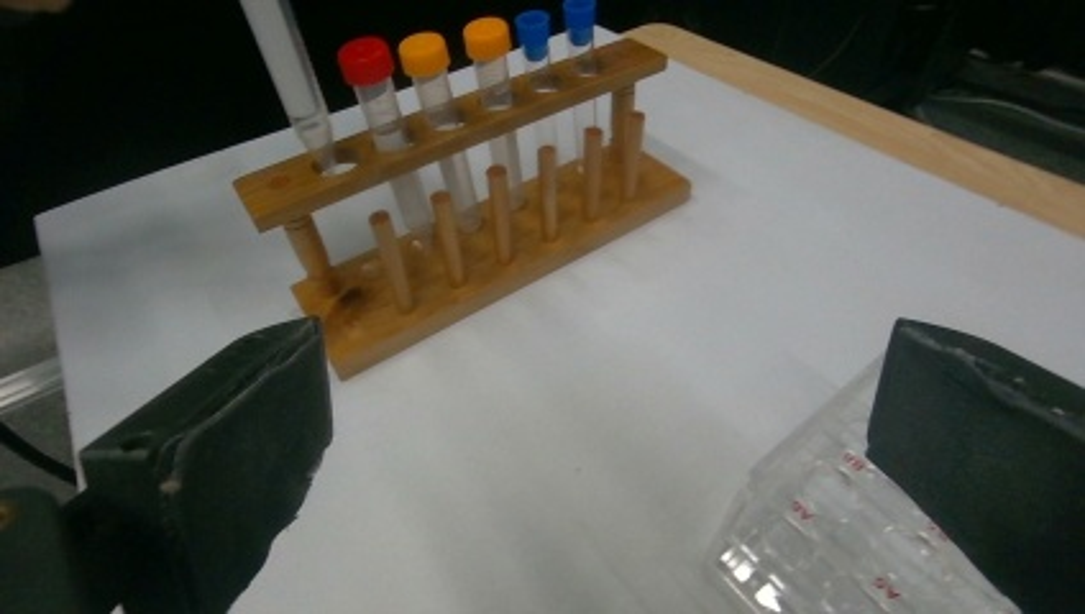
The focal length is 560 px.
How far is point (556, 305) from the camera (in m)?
0.306
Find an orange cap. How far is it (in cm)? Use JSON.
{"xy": [423, 49], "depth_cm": 24.6}
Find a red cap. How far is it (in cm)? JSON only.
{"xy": [367, 65], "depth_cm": 22.6}
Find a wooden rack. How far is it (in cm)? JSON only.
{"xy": [385, 298], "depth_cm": 29.6}
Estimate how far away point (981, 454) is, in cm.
6.7
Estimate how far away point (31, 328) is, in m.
1.232
